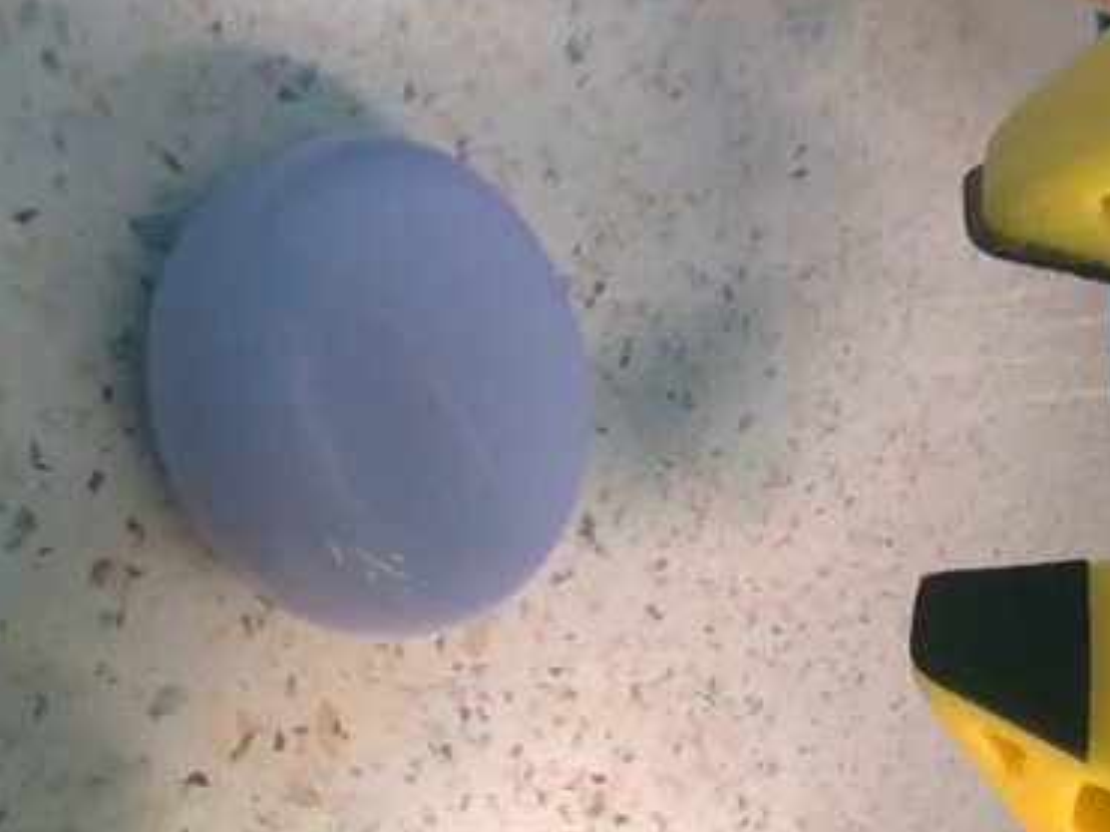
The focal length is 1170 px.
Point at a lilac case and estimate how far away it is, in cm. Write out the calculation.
Position in the image: (366, 381)
Endpoints: (368, 136), (368, 632)
Size in pixels = 632 − 136 = 496 px
Actual size ≈ 4.6 cm
Depth = focal length × actual size ÷ size in pixels = 1170 × 4.6 ÷ 496 = 10.9 cm
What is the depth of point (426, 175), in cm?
11.2
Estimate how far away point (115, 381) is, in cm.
10.3
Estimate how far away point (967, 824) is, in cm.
29.8
